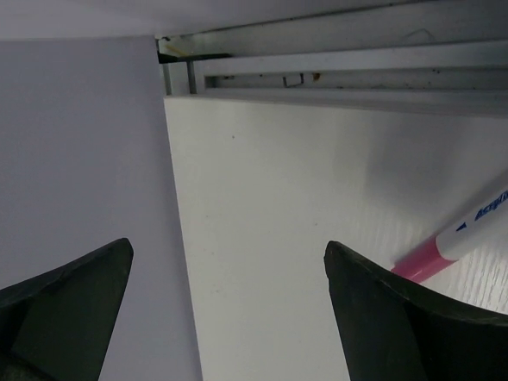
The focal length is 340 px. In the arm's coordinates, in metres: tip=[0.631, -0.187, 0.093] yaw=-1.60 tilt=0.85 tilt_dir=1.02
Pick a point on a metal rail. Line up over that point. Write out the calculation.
Metal rail: pixel (335, 73)
Where the gripper would land: (307, 201)
Offset right in the picture ≈ -0.005 m, after correcting for the viewing angle (in raw pixels, the point is right of the landing spot)
Offset up in the picture ≈ 0.064 m
Picture right, in the arm's axes = (cos(yaw), sin(yaw)) = (cos(-1.60), sin(-1.60)) = (-0.029, -1.000)
Picture up, in the arm's axes = (-sin(yaw), cos(yaw)) = (1.000, -0.029)
Move = offset right × picture right + offset up × picture up = -0.005 × (-0.029, -1.000) + 0.064 × (1.000, -0.029) = (0.064, 0.003) m
New position = tip + move = (0.631, -0.187) + (0.064, 0.003) = (0.695, -0.184) m
Length of the move = √(0.064² + 0.003²) = 0.064 m
Already lined up (within 0.02 m)? 0.064 ≥ 0.02, so no
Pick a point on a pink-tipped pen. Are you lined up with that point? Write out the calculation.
Pink-tipped pen: pixel (452, 246)
Where the gripper would land: (307, 201)
Offset right in the picture ≈ 0.071 m
Offset up in the picture ≈ 0.002 m
Picture right, in the arm's axes = (cos(yaw), sin(yaw)) = (cos(-1.60), sin(-1.60)) = (-0.029, -1.000)
Picture up, in the arm's axes = (-sin(yaw), cos(yaw)) = (1.000, -0.029)
Move = offset right × picture right + offset up × picture up = 0.071 × (-0.029, -1.000) + 0.002 × (1.000, -0.029) = (0.000, -0.071) m
New position = tip + move = (0.631, -0.187) + (0.000, -0.071) = (0.631, -0.258) m
Length of the move = √(0.000² + (-0.071)²) = 0.071 m
Lined up (within 0.02 m)? 0.071 ≥ 0.02, so no
